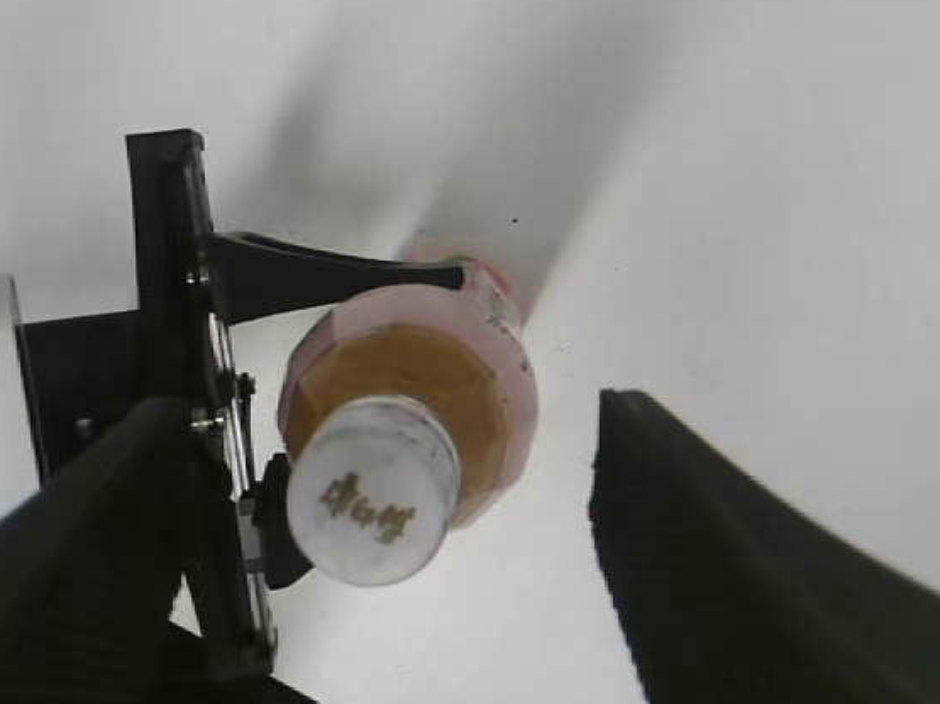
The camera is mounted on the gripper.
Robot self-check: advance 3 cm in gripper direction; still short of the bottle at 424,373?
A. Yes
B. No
A
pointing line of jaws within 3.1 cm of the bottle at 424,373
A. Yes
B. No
A
